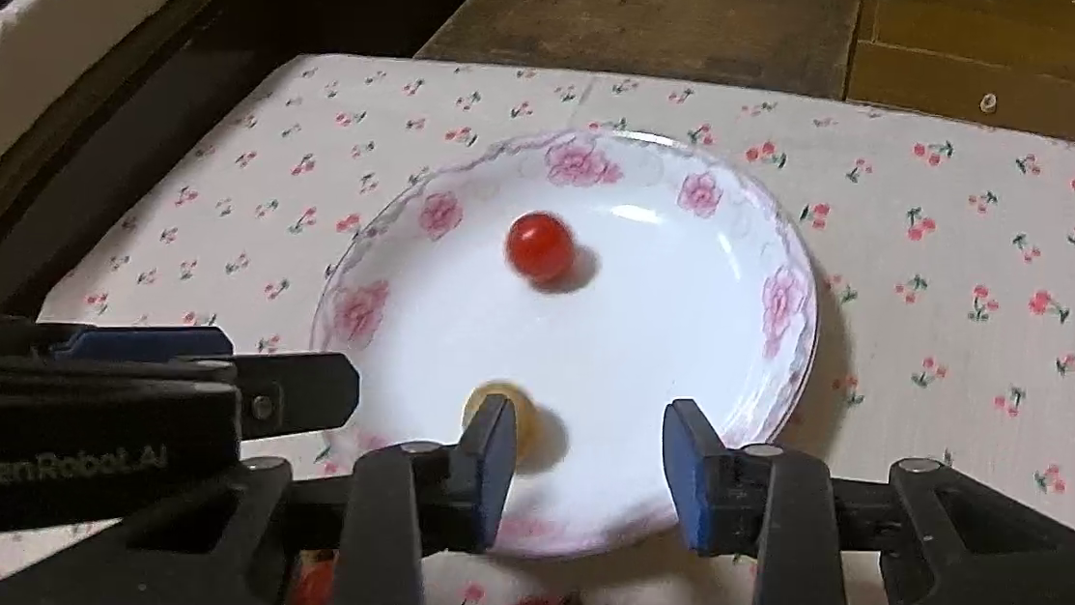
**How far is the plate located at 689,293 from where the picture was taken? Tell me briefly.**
The estimated depth of the plate located at 689,293 from the camera is 11.0 in.

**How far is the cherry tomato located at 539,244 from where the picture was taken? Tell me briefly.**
The estimated depth of the cherry tomato located at 539,244 from the camera is 11.3 in.

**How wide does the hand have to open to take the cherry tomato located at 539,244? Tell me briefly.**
Side to side, the width of the cherry tomato located at 539,244 is about 1.2 in.

